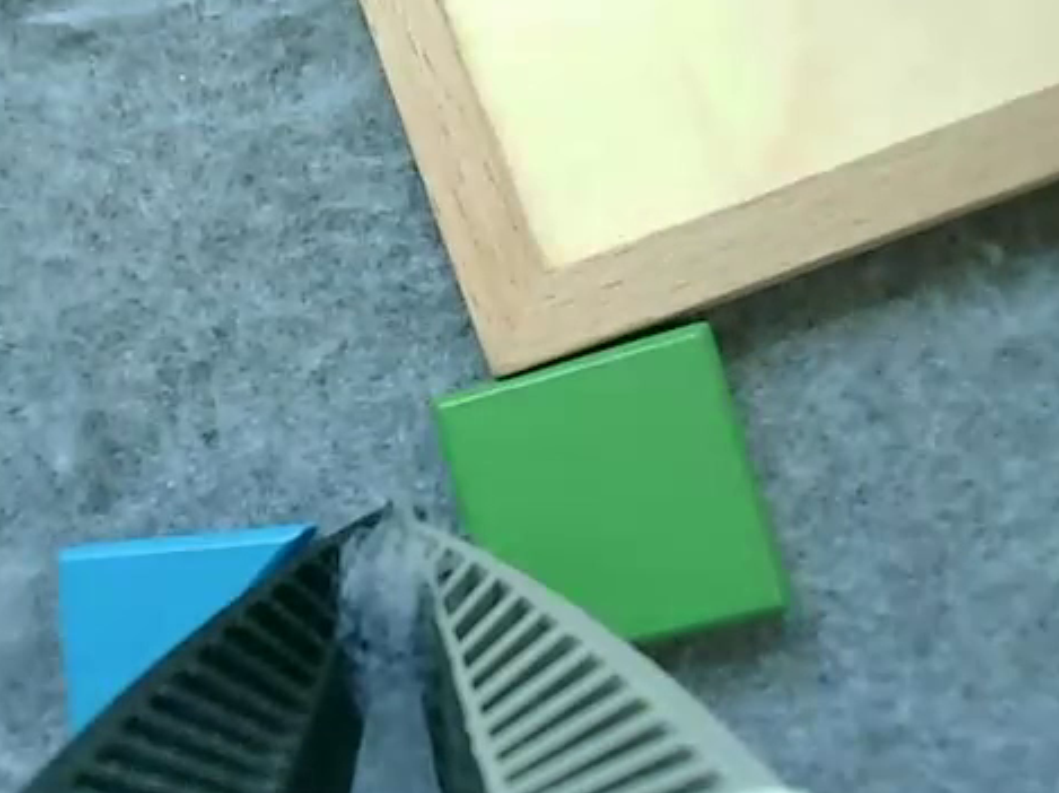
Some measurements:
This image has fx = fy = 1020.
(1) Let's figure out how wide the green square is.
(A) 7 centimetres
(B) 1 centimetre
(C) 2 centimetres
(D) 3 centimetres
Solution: (D) 3 centimetres
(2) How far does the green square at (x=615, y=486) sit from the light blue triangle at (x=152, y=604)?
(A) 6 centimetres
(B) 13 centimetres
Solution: (A) 6 centimetres
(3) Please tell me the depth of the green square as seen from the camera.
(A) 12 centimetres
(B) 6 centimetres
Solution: (A) 12 centimetres
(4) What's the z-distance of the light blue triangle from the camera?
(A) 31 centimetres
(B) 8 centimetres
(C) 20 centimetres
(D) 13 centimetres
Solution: (D) 13 centimetres
